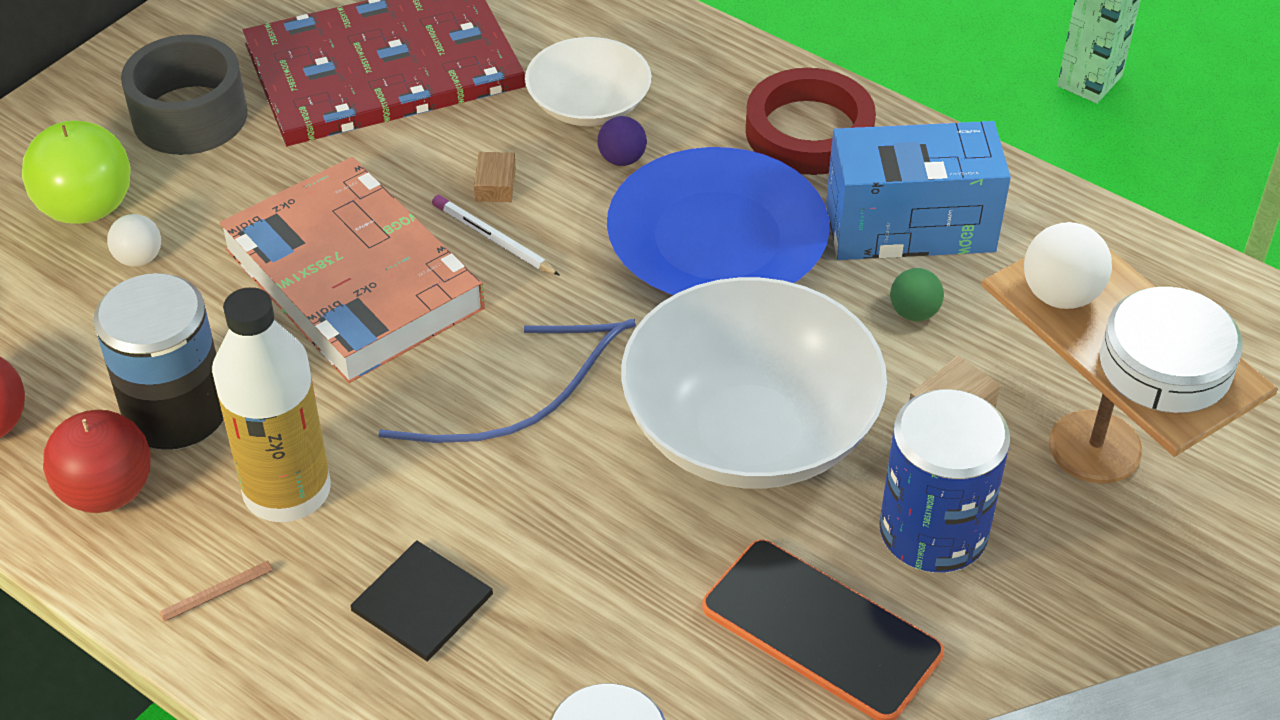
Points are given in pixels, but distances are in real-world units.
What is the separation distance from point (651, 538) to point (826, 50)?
6.142 ft

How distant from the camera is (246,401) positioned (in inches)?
49.01

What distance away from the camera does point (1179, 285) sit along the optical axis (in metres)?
1.49

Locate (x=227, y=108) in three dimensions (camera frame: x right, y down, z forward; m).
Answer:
(-0.333, -0.203, 1.578)

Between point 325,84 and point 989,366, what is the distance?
0.60 meters

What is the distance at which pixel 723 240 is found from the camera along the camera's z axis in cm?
151.6

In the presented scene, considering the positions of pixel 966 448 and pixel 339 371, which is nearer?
pixel 966 448

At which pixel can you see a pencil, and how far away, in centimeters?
[493,234], 151.3 centimeters

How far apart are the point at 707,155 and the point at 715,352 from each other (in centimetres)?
21.2

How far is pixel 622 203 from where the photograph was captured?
1527 millimetres

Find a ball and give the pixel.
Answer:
(917, 294)

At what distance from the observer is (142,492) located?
4.446ft

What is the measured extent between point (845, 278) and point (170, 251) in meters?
0.52

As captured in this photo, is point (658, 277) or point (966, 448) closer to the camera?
point (966, 448)

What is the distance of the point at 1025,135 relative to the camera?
294.4cm

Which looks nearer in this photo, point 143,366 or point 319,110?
point 143,366

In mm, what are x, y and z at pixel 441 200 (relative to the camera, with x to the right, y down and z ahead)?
(-156, -125, 1537)

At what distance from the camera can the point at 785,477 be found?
129.6 cm

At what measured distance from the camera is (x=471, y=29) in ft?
5.48
